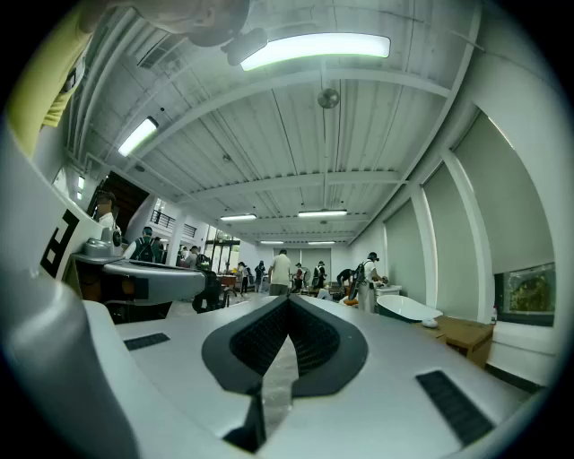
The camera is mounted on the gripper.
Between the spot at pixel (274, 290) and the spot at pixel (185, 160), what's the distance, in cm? About 325 cm
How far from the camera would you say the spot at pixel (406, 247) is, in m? About 2.30 m
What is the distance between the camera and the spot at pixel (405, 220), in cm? About 235 cm
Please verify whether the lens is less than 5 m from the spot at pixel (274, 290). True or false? True
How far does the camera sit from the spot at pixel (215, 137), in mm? About 1697 mm
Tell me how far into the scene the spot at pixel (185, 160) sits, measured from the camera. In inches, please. About 81 in
